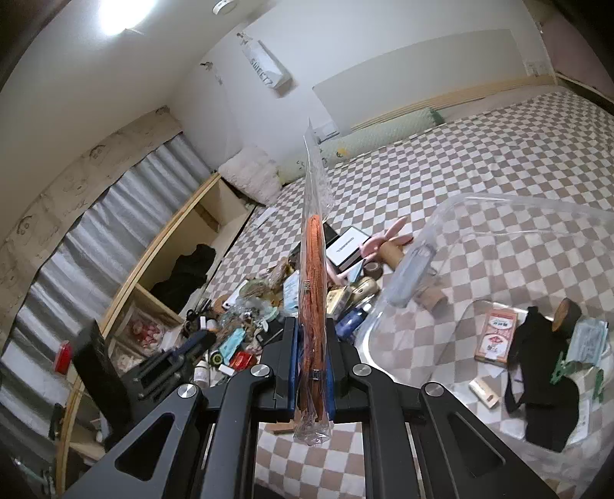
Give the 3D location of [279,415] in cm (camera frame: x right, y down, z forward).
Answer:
(-0.9, 4.8, 6.3)

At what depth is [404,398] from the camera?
63 mm

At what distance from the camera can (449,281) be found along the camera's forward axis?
15.93 inches

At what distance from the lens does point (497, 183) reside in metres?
0.461

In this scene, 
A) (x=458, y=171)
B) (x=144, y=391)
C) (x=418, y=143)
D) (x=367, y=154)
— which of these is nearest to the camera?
(x=144, y=391)

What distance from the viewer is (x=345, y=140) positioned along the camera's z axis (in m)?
1.072

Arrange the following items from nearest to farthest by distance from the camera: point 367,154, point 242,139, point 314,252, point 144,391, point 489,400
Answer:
point 314,252
point 144,391
point 489,400
point 367,154
point 242,139

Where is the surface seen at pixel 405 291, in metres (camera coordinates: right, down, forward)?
(0.104, 0.030, 0.244)

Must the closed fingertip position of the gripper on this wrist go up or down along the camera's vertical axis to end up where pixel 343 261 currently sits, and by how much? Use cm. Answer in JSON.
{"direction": "up", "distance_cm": 4.2}

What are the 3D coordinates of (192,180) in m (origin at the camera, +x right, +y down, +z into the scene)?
(-0.727, -0.520, 1.277)

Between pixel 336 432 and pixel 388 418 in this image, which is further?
pixel 336 432

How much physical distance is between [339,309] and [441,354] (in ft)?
0.722

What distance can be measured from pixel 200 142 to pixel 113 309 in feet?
3.967

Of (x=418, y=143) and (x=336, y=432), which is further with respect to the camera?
(x=418, y=143)

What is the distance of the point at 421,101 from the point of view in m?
0.865

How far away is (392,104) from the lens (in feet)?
3.051

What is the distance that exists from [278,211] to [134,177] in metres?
0.844

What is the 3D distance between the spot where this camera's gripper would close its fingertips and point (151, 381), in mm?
206

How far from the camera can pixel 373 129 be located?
98.7 cm

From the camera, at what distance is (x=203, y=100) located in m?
1.075

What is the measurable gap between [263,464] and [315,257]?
1.527 feet

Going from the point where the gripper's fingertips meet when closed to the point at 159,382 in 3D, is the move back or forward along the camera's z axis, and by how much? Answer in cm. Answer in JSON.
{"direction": "forward", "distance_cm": 4.7}

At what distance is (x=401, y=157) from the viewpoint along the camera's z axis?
0.839 metres

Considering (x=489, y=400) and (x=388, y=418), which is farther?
(x=489, y=400)

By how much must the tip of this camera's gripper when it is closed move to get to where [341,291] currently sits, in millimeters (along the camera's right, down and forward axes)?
(64, 20, 354)

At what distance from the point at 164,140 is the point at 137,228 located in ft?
1.966

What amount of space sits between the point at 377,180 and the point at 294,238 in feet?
1.260
